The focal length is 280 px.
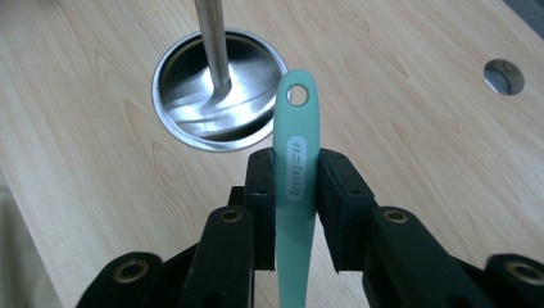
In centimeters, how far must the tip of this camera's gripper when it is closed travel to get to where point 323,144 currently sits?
18.5

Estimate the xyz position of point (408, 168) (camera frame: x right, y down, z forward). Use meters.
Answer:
(0.143, 0.015, 0.289)

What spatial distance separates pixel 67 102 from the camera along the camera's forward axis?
0.285 metres

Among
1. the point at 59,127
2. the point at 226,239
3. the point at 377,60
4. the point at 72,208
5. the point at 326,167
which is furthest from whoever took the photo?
the point at 377,60

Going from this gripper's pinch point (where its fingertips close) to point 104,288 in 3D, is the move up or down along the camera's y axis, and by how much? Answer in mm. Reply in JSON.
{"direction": "down", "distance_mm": 17}

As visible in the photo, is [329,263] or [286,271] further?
[329,263]

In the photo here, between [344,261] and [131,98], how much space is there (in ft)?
0.932

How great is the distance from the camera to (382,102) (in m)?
0.308

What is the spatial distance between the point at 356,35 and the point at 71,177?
1.121 ft

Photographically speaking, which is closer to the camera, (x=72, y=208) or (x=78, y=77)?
(x=72, y=208)

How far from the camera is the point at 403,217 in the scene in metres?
0.071

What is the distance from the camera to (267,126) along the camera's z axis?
0.289m

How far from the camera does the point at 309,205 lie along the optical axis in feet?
0.356

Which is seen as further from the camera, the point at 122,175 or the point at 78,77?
the point at 78,77

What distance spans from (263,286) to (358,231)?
200mm

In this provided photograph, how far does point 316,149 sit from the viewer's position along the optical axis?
10.1cm

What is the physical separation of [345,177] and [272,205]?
2.4 centimetres

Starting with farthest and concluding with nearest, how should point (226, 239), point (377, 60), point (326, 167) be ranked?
1. point (377, 60)
2. point (326, 167)
3. point (226, 239)

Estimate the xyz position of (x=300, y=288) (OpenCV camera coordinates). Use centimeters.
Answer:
(1.4, 6.3, 13.1)

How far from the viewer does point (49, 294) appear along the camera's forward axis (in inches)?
9.33

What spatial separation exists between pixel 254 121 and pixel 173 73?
4.00 inches

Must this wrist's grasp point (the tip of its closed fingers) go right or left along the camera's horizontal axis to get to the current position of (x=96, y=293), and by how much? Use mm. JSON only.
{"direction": "left", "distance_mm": 41}

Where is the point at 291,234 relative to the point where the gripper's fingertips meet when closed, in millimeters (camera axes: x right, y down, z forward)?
(0, 24, 2)

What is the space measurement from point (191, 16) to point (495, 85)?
1.195 ft

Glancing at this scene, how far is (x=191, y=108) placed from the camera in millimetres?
288

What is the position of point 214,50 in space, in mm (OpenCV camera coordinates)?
(-46, -86, 230)

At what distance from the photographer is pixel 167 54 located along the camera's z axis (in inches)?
11.79
